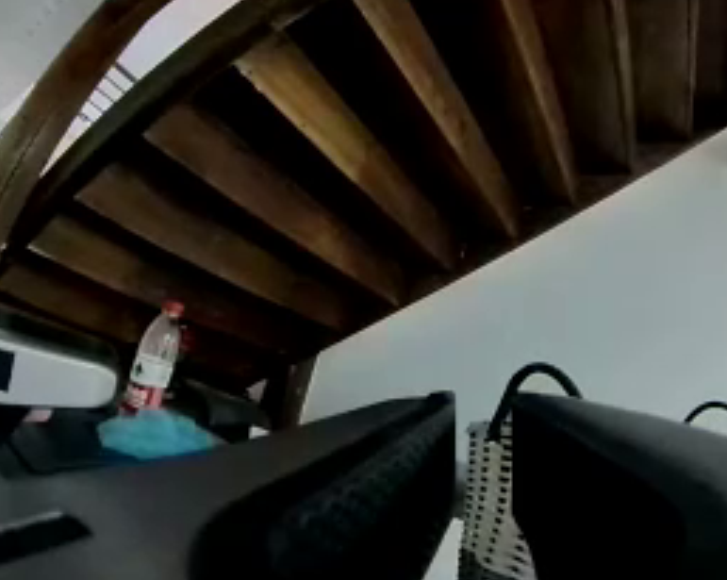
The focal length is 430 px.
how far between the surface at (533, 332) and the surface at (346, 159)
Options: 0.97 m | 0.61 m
0.97 m

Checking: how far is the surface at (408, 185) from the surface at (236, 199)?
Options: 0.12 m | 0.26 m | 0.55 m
0.55 m

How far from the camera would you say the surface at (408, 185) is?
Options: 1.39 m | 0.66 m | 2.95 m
1.39 m

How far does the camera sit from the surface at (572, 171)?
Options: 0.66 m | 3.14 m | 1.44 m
1.44 m

